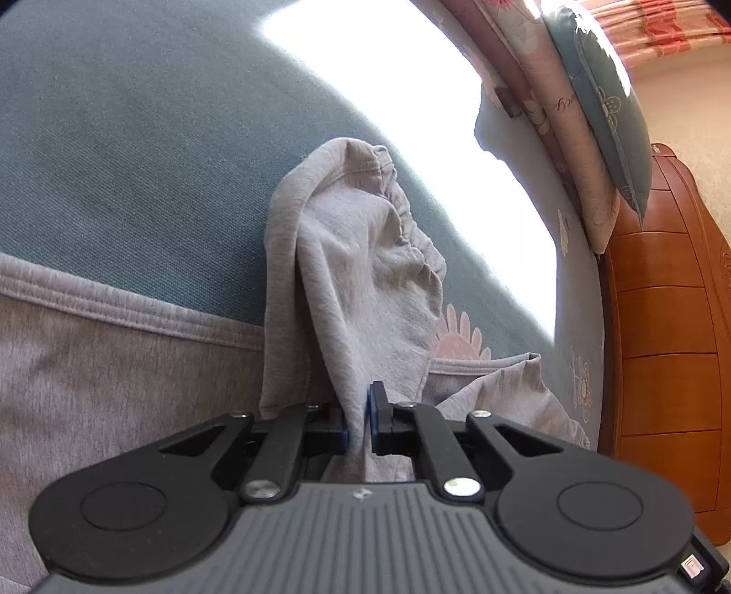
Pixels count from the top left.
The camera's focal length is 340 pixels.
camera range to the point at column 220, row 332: 14.7 cm
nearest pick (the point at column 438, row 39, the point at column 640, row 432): The point at column 438, row 39
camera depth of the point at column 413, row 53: 33.8 cm
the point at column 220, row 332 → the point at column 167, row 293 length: 3.1 cm
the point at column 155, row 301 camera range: 12.8 cm
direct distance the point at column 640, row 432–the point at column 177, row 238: 117.8 cm
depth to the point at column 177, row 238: 14.2 cm
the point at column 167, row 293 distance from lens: 13.7 cm
